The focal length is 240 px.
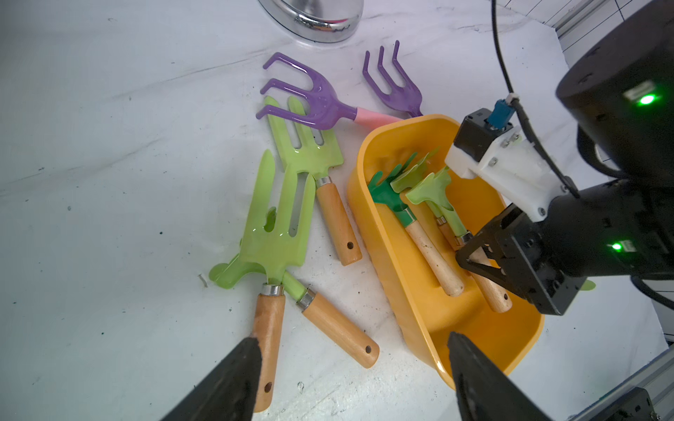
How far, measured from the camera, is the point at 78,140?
7.44 inches

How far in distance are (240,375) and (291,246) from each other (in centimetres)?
14.1

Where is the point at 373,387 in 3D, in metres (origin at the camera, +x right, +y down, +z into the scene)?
(0.025, 0.164, 0.233)

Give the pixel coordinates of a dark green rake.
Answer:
(386, 193)

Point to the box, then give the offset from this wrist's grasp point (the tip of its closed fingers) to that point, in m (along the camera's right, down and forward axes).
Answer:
[398, 288], offset (0.045, 0.014, 0.116)

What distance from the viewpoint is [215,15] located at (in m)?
0.258

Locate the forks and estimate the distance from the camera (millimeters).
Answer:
(277, 219), 216 millimeters

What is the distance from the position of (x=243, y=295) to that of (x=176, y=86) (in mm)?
197

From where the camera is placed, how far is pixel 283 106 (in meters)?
0.262

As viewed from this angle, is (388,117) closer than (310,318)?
No

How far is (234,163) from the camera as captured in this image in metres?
0.230

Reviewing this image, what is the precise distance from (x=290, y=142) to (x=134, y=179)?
0.136m

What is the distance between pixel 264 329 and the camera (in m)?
0.188

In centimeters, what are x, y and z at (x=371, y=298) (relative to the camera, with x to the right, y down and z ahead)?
(2.5, 8.8, 25.2)

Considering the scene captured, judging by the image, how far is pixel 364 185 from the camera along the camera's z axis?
0.675ft

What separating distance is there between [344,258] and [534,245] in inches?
6.23

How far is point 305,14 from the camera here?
0.280m

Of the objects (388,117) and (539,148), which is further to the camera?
(388,117)

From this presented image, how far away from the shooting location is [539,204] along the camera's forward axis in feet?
0.595

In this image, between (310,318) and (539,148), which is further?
(310,318)
